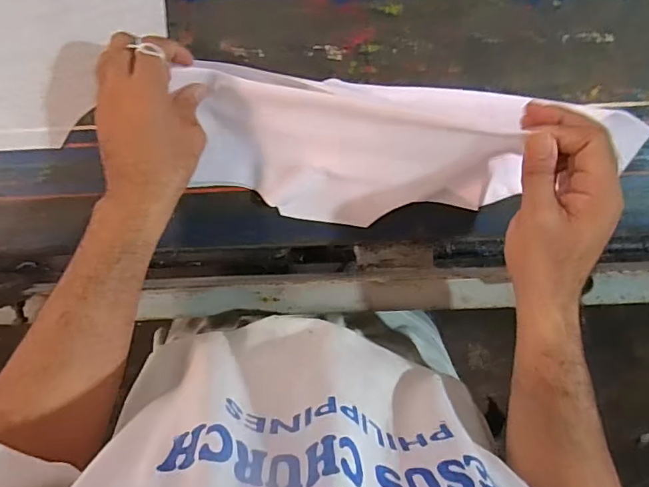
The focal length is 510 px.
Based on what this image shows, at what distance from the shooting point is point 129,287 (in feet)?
1.318

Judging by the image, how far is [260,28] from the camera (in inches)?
18.61

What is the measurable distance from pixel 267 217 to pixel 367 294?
0.124 metres

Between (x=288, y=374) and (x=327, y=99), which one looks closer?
(x=288, y=374)

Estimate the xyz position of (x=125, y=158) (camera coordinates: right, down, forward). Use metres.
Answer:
(-0.158, -0.066, 0.407)

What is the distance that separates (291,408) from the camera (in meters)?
0.342

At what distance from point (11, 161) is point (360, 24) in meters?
0.352

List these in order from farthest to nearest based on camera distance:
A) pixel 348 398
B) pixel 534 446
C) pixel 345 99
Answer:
pixel 345 99 → pixel 534 446 → pixel 348 398

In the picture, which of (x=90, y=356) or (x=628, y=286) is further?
(x=628, y=286)

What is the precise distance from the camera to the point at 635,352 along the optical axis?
4.690 ft

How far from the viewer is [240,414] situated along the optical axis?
0.320 metres

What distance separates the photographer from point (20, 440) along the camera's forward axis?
0.331 meters

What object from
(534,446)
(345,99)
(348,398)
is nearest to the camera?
(348,398)

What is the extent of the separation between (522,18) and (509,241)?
228mm

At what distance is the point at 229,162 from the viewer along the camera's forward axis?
0.484 metres

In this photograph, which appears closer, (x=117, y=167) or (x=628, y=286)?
(x=117, y=167)

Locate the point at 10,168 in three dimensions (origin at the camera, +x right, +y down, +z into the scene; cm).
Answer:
(-29.9, -7.1, 48.9)

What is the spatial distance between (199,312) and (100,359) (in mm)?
141

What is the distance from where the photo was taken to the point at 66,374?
1.179 ft

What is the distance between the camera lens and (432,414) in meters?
0.371

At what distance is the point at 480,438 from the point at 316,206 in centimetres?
25.5

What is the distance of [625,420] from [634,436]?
4.8cm

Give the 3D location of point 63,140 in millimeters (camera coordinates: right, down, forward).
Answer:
(-246, -96, 484)
